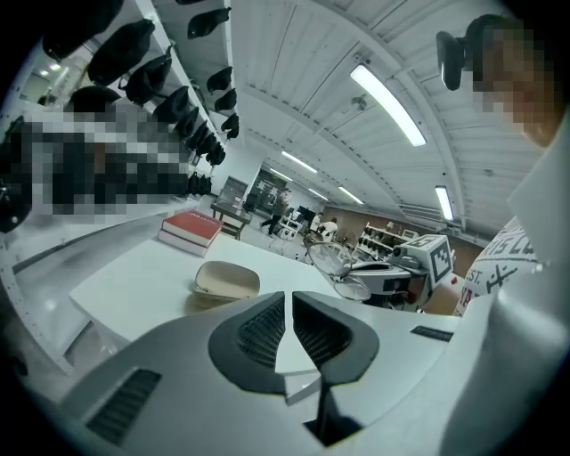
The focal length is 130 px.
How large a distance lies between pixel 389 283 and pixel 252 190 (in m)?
4.71

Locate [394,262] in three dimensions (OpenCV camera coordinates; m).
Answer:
(0.197, 0.064, 0.201)

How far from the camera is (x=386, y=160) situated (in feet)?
7.48

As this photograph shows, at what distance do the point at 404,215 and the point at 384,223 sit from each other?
2.541 feet

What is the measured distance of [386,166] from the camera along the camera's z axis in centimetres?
247.6

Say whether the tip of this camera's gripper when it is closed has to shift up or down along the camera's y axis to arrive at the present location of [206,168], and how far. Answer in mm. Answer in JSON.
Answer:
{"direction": "up", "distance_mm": 887}

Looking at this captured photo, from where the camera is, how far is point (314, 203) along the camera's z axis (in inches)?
191.87

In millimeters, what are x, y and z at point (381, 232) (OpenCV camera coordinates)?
(3215, 193, 3983)

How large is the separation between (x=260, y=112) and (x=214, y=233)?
3581mm

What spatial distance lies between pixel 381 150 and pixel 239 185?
4263 millimetres

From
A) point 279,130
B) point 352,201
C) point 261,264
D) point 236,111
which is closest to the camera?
point 261,264

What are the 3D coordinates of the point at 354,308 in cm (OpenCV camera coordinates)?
(4.1, 5.0, 7.0)

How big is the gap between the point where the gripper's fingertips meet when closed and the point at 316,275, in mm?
689

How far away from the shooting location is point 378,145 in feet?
6.63

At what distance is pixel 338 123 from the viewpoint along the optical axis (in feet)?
6.67

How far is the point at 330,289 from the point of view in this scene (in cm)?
63.4

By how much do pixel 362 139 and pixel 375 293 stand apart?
9.795 feet

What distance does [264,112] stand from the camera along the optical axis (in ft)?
8.54

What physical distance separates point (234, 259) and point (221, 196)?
15.356 feet

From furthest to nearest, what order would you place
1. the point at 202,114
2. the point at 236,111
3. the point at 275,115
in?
1. the point at 275,115
2. the point at 236,111
3. the point at 202,114

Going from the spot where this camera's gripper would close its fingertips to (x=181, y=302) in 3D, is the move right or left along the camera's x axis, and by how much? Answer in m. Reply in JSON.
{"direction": "left", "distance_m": 0.226}

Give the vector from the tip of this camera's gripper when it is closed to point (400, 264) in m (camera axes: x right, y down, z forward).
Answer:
(0.189, 0.011, 0.077)

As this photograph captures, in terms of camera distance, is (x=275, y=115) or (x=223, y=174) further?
(x=223, y=174)

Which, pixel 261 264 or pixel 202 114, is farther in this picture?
pixel 202 114

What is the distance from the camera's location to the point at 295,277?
608 millimetres

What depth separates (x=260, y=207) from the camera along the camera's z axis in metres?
4.62

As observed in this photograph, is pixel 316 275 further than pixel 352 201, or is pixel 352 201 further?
pixel 352 201
